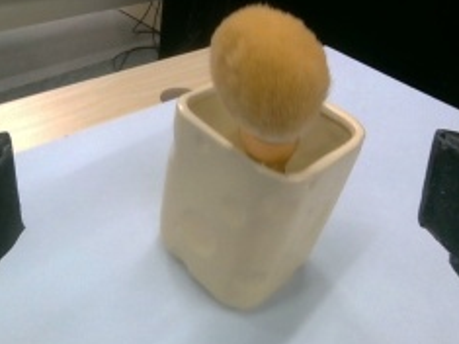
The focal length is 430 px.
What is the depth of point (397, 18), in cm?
79.3
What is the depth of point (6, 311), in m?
0.23
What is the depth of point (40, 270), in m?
0.25
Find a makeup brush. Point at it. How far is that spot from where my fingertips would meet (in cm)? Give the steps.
Where the fingertips would meet: at (212, 147), depth ≈ 11.4 cm
Makeup brush: at (268, 67), depth ≈ 13.3 cm
Ahead = object depth - fingertip depth = 13.3 - 11.4 = 1.9 cm
Right of the fingertips ≈ 1.9 cm
Down from the fingertips ≈ -2.4 cm
Total distance = √(ahead² + right² + down²) = √(1.9² + 1.9² + (-2.4)²) = 3.6 cm
